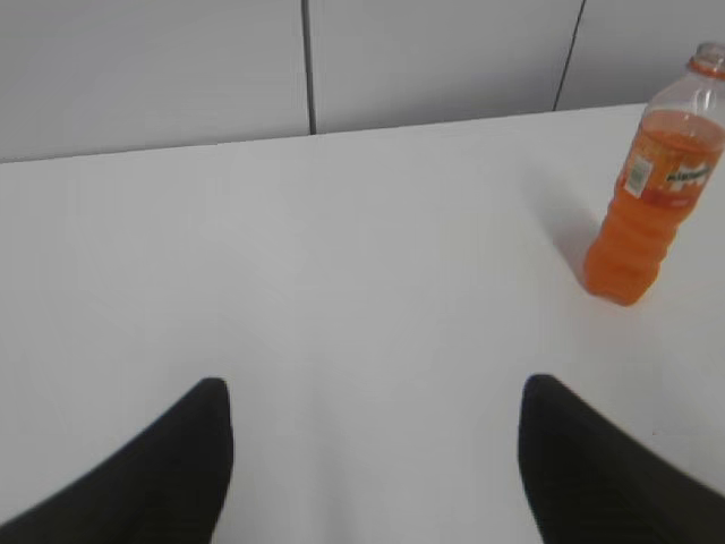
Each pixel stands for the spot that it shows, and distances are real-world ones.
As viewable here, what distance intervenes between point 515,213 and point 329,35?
0.965 ft

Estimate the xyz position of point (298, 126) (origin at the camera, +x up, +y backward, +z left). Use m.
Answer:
(0.162, -0.712, 0.082)

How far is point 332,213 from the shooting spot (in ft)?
1.962

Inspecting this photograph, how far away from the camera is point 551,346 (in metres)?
0.467

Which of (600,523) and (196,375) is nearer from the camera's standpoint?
(600,523)

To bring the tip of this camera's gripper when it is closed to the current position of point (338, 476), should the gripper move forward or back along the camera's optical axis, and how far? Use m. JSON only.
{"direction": "forward", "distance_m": 0.265}

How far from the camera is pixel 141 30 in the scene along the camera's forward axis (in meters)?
0.598

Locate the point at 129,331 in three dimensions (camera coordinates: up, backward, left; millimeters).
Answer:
(-66, -478, 199)

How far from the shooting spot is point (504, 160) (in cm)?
67.3

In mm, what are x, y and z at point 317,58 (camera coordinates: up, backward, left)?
(230, -660, 53)

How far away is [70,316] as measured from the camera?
0.491 meters

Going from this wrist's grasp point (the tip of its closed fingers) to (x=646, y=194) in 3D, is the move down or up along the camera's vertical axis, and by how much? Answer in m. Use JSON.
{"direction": "up", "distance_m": 0.080}

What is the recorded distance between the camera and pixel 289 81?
26.32 inches

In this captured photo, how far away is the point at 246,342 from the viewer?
46.9 centimetres

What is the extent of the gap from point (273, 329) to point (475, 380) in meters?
0.174

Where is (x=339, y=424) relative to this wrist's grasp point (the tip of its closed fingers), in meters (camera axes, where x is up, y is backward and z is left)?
(-0.091, -0.293, 0.020)

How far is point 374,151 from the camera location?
687 millimetres

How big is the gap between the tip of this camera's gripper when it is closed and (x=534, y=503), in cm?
3.5

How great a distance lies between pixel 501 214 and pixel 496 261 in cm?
7.4

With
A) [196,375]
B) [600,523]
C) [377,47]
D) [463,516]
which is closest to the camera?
[600,523]

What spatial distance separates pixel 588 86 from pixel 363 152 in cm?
34.8

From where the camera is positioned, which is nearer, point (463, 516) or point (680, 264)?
point (463, 516)

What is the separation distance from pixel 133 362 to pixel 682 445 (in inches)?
16.57

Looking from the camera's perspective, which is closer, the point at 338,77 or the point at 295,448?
the point at 295,448

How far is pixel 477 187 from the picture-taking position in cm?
63.2

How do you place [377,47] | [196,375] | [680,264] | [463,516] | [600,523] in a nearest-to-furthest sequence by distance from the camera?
[600,523] → [463,516] → [196,375] → [680,264] → [377,47]

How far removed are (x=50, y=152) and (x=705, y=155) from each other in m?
0.671
